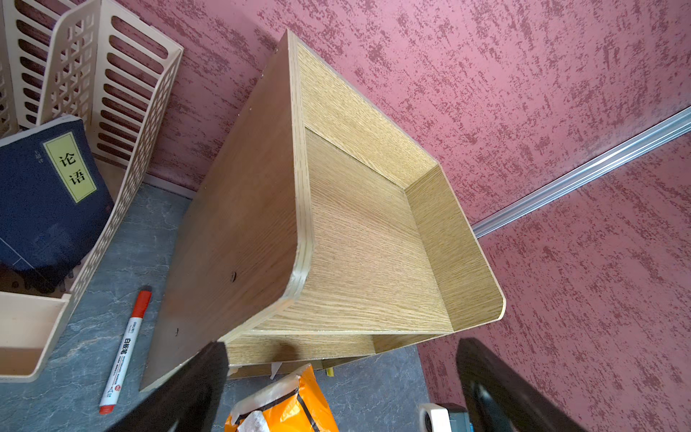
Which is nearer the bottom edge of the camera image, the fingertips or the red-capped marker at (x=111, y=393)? the red-capped marker at (x=111, y=393)
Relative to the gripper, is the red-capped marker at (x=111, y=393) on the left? yes
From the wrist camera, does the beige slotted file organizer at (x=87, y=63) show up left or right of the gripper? left
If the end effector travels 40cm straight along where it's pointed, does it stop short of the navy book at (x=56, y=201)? no
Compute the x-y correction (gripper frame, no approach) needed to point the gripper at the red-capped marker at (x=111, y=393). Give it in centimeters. 29.7cm to the left / 24.5cm down
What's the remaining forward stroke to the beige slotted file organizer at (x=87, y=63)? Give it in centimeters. approx. 29.0cm
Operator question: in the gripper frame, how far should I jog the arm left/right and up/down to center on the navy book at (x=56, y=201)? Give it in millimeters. 356mm to the left / 35mm down
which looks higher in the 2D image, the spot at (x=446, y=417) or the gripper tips the gripper tips
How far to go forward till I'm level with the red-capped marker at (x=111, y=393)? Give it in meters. approx. 0.117m
